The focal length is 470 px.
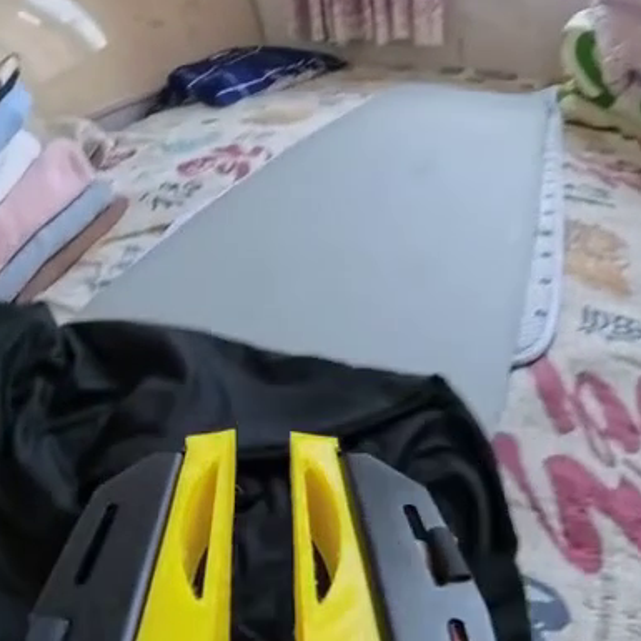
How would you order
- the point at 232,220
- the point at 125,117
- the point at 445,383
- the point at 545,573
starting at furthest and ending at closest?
1. the point at 125,117
2. the point at 232,220
3. the point at 445,383
4. the point at 545,573

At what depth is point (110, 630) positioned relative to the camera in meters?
0.057

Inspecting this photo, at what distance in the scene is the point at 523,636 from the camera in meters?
0.235

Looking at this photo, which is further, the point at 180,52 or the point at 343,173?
the point at 180,52

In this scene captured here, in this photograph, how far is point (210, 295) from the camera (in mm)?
572

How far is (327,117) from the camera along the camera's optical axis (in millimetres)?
1249

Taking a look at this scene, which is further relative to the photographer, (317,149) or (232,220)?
(317,149)

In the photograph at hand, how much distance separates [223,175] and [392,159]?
1.082ft

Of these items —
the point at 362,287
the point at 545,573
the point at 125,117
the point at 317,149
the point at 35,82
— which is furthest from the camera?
the point at 125,117

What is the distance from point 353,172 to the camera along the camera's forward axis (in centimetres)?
86.4

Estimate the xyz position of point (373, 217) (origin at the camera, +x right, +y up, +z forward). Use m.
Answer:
(0.079, 0.153, 0.702)

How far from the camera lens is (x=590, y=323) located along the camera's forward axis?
0.509 metres

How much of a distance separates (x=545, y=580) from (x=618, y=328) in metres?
0.334

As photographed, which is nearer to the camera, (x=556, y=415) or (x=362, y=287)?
(x=556, y=415)

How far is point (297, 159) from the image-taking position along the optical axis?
0.953 m

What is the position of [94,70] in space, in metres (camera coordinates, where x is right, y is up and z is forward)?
(-0.769, 0.950, 1.511)

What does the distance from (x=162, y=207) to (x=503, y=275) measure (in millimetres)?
622

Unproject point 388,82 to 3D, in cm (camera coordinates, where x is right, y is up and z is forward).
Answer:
(25.6, 87.3, 165.4)

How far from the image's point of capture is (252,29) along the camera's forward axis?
211.1 cm

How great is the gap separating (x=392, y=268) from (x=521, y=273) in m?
0.161

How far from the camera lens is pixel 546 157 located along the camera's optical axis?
3.027 ft

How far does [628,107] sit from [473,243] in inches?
34.12

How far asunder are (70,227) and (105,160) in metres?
0.517
